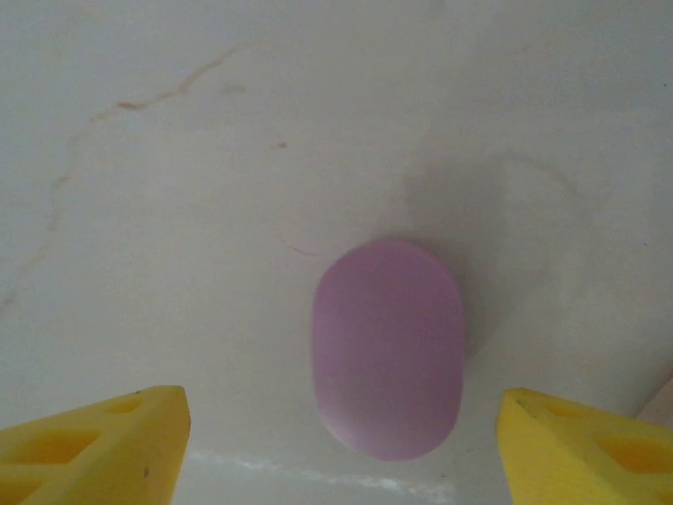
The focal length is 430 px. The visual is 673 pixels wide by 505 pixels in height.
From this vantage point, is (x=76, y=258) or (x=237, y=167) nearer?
(x=237, y=167)

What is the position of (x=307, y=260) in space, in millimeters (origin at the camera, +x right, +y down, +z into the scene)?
(-9, 2, 139)

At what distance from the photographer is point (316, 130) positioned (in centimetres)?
13.4

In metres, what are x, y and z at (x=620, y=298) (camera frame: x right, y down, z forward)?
(0.080, 0.013, 0.118)

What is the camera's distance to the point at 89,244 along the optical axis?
16.0 centimetres

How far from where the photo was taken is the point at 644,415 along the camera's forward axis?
112mm

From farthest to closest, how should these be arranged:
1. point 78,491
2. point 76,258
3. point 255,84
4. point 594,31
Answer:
point 76,258 → point 255,84 → point 594,31 → point 78,491

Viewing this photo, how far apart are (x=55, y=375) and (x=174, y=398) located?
12.1 centimetres

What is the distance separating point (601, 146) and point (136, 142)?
5.81 inches

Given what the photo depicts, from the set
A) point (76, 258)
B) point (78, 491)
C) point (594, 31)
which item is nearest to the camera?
point (78, 491)

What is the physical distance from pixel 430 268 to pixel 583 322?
0.052 metres

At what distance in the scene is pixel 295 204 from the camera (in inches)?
5.45

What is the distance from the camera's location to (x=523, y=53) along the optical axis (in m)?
0.117

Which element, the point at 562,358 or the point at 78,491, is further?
the point at 562,358

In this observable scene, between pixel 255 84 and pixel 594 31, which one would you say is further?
pixel 255 84

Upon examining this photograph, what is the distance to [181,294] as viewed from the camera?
0.502ft

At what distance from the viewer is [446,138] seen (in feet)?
0.409

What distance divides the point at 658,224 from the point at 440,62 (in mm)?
75

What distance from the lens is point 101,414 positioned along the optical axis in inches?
2.95

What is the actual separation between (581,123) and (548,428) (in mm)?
84

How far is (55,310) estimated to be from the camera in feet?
0.552

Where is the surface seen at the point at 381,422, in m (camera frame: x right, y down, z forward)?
(0.012, 0.046, 0.115)
